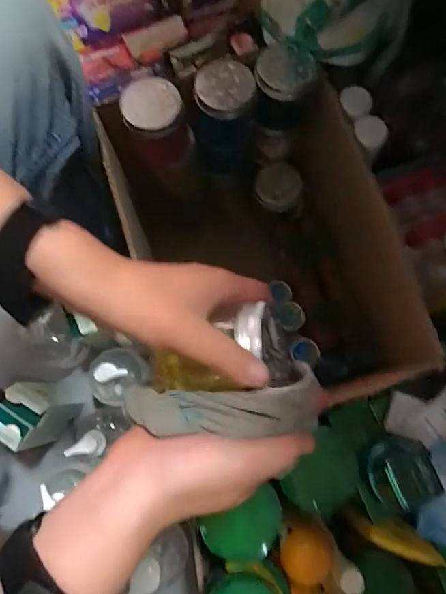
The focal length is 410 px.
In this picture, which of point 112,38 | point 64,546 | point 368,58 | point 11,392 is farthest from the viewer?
point 112,38

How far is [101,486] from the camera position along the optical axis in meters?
0.221

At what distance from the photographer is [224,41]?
0.546m

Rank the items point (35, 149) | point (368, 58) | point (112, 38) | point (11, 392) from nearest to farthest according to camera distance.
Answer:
point (35, 149) < point (368, 58) < point (11, 392) < point (112, 38)

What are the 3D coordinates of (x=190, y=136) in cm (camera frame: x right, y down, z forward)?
(-4.1, -20.4, 51.9)

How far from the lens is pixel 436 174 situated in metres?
0.513

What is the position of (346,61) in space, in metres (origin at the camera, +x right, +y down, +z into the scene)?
(0.139, -0.265, 0.458)

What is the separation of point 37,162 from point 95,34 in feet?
1.169

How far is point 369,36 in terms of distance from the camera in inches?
17.32

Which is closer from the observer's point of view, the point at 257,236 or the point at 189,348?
the point at 189,348

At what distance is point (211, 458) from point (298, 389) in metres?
0.062

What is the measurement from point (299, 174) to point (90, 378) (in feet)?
1.459

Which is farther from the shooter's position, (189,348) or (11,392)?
(11,392)

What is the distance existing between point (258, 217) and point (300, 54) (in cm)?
21.6

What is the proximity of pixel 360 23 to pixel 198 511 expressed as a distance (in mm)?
477

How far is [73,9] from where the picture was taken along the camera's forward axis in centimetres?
55.6

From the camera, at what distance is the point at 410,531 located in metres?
0.402

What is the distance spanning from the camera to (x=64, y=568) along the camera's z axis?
19.8 centimetres

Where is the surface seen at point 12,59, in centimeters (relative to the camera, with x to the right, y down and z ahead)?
(-14.6, -16.5, 28.3)

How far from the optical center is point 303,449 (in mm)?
243

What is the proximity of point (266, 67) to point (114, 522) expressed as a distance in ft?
1.673

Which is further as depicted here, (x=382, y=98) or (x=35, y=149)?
(x=382, y=98)

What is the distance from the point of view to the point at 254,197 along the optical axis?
590 mm
